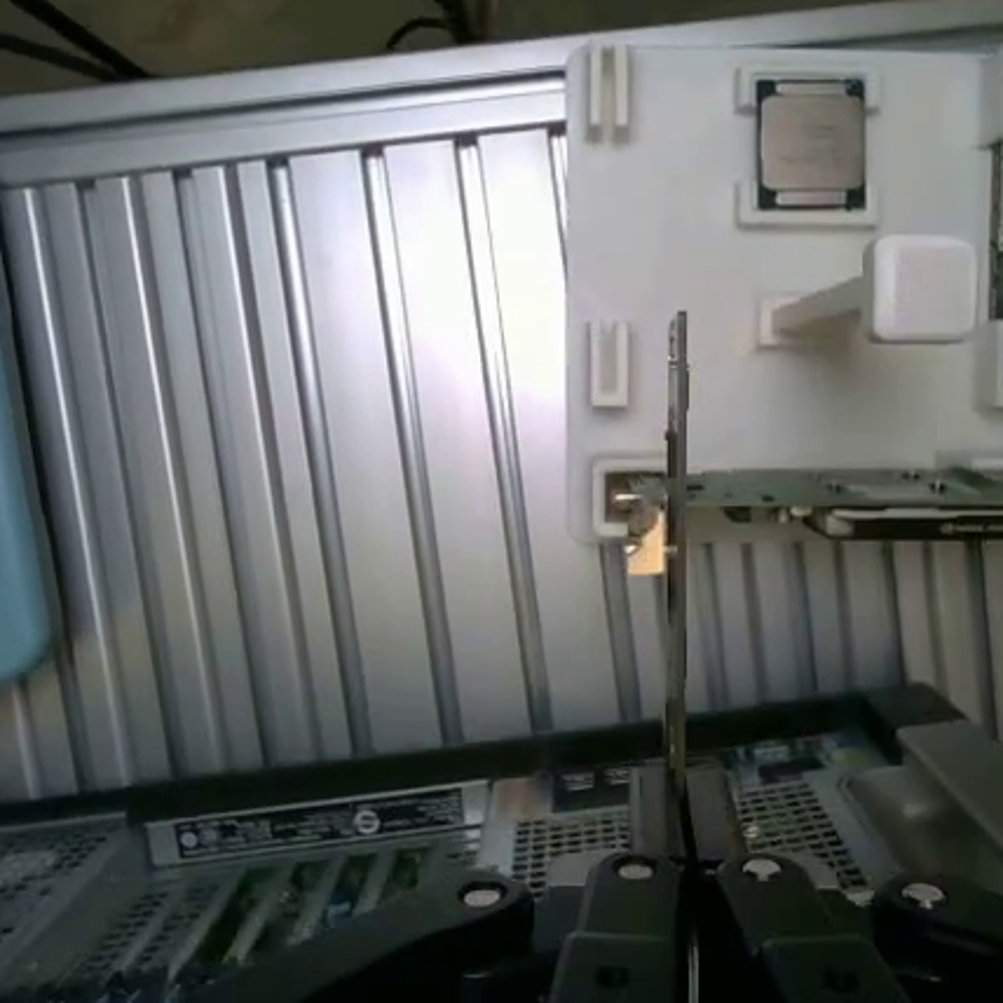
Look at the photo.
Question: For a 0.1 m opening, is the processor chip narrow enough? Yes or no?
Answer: Yes.

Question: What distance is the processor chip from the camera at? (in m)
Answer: 0.373 m.

